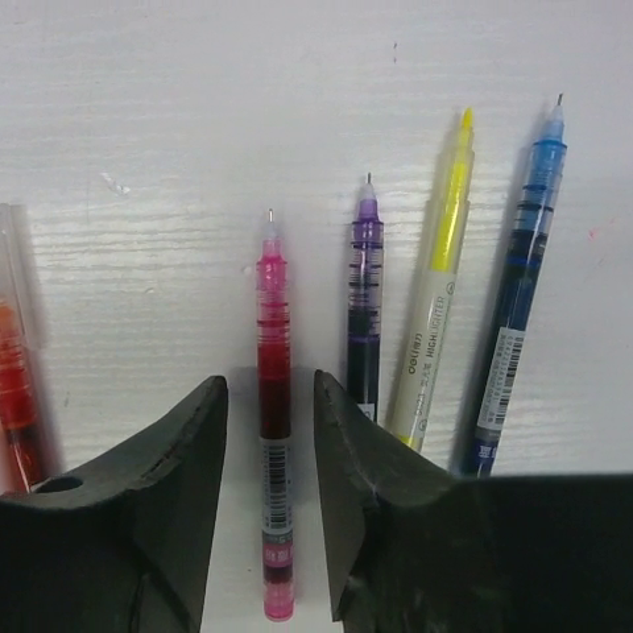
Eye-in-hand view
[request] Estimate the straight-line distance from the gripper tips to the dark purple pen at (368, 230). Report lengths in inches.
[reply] 2.1 in.
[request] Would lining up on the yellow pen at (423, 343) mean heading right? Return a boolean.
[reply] True
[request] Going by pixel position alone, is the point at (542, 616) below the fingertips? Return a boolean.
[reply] True.
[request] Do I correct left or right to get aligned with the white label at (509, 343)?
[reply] Hmm, right.
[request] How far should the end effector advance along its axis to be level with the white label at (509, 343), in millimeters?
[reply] I'd say 8 mm.
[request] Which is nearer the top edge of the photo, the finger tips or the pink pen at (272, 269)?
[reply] The pink pen at (272, 269) is nearer the top of the photo than the finger tips.
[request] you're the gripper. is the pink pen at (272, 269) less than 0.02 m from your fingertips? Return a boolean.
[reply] False
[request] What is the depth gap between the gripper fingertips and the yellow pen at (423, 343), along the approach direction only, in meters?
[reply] Roughly 0.010 m.
